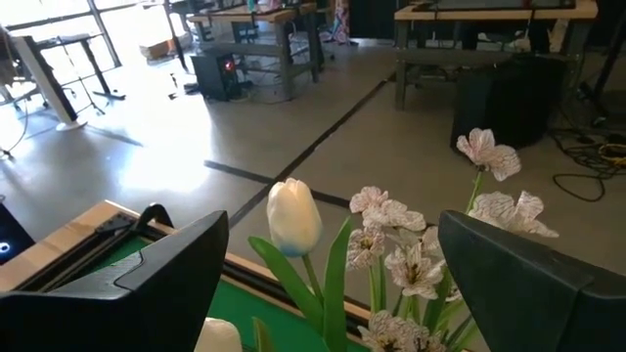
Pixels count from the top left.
fingertips → the thin green stem at [305, 257] ... 9.6 cm
forward reach from the jaw tips to the white tulip bud at [294, 219] ... 7.0 cm
the white tulip bud at [294, 219] side-to-side offset from the gripper axis ... 2.0 cm to the left
